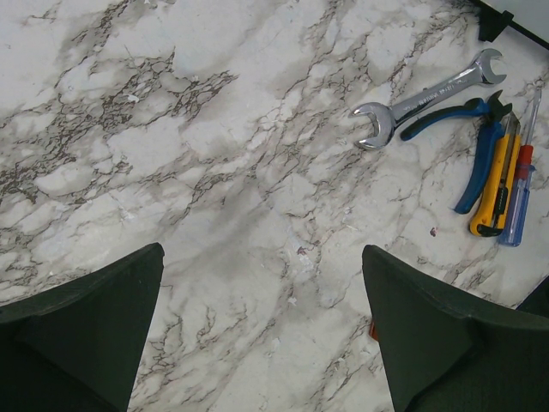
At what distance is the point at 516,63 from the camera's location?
0.407 meters

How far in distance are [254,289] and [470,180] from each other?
0.268m

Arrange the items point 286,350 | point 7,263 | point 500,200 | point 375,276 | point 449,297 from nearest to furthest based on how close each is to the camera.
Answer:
point 449,297 → point 375,276 → point 7,263 → point 286,350 → point 500,200

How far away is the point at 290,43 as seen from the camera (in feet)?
1.049

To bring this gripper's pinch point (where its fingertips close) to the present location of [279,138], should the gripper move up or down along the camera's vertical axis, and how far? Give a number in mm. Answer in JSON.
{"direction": "up", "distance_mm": 85}

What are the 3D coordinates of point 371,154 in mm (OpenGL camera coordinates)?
(96, 56, -340)

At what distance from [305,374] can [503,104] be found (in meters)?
0.381

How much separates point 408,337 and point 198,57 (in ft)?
0.921

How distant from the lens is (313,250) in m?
0.317

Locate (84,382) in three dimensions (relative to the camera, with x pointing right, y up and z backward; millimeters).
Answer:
(-52, -46, -89)

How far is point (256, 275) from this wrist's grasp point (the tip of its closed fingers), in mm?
156

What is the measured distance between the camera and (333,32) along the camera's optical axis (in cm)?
33.4

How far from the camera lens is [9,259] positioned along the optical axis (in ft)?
0.804

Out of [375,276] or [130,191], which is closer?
[375,276]

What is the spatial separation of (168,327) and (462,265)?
0.311 m

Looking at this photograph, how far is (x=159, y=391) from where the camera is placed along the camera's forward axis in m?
0.271

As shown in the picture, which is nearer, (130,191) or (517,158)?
(130,191)

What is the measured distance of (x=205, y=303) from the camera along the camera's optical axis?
0.285 meters

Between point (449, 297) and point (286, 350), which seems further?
point (286, 350)

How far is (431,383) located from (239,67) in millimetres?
289

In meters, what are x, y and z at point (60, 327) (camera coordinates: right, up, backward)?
(-0.051, -0.028, -0.079)

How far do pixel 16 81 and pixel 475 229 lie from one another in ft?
1.454

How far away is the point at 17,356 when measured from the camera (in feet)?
0.217

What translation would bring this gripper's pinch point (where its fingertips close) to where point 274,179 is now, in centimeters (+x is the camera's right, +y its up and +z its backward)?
(0.4, 4.7, -15.9)

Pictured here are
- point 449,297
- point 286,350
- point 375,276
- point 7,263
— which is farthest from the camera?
point 286,350

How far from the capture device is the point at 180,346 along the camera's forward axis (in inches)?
10.92

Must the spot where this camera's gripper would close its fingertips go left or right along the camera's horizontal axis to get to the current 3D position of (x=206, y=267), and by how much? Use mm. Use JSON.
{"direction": "left", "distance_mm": 54}
